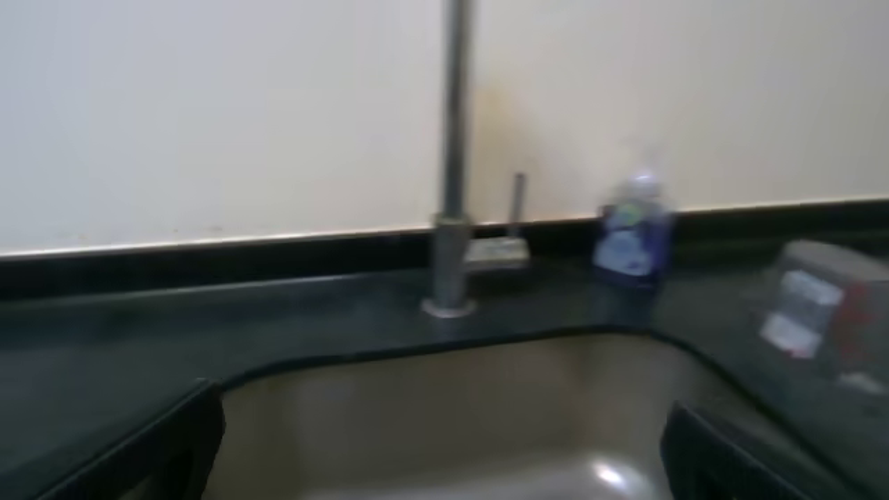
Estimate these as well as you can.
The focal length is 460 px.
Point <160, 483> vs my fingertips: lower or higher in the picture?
lower
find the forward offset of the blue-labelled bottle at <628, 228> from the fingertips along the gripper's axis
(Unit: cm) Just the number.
36.8
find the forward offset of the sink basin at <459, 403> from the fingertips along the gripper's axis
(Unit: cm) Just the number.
24.1
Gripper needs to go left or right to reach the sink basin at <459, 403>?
right
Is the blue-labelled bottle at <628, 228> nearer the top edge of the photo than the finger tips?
yes
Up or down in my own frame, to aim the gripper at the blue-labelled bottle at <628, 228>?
down
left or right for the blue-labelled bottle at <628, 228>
right
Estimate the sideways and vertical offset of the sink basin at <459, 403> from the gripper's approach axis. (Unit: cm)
right 1.1, down 25.0
